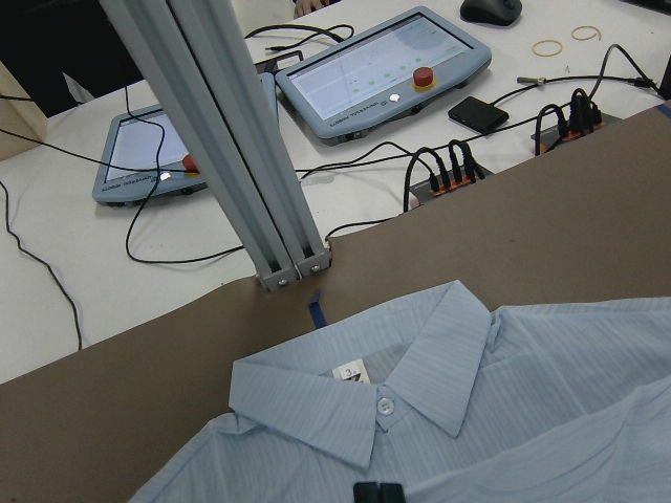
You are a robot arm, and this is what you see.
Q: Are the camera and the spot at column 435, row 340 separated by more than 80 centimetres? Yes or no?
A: No
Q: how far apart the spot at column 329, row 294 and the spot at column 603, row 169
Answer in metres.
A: 0.284 metres
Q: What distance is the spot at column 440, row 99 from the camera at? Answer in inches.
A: I'd say 29.1 inches.
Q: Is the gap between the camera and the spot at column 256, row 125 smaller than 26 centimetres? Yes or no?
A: No
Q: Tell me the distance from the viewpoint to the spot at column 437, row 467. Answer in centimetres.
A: 32.9 centimetres, roughly.
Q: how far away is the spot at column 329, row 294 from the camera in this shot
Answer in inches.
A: Its depth is about 17.1 inches.
